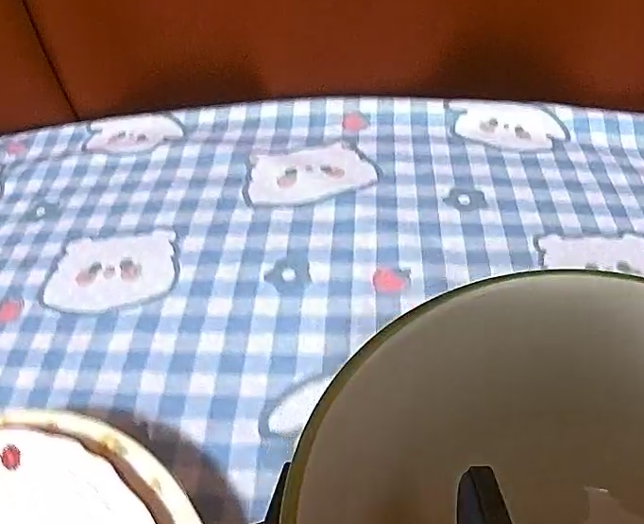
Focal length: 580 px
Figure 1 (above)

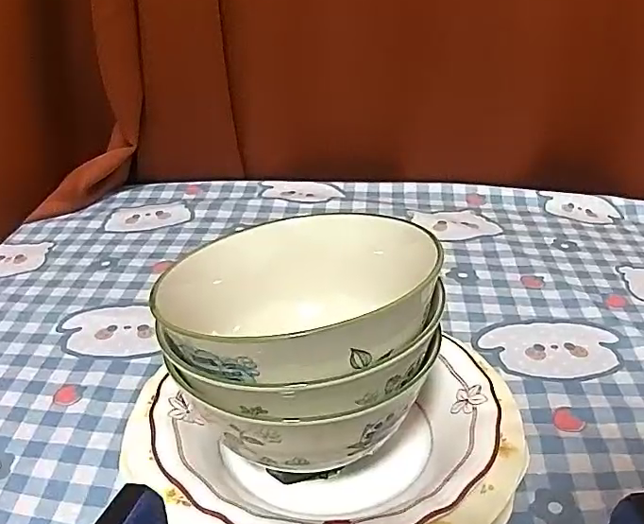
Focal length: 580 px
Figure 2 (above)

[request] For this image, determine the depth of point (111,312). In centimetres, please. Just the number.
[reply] 45.8
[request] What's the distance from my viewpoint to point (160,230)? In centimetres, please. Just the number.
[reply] 60.2
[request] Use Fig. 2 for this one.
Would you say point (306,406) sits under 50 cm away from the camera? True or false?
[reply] True.
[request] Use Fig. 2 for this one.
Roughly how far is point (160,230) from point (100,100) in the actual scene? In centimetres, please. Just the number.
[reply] 22.4
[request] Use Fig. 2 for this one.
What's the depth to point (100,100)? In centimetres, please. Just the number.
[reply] 68.8
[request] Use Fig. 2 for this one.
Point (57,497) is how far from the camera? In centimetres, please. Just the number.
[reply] 28.8
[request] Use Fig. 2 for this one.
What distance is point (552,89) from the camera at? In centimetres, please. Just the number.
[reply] 62.6
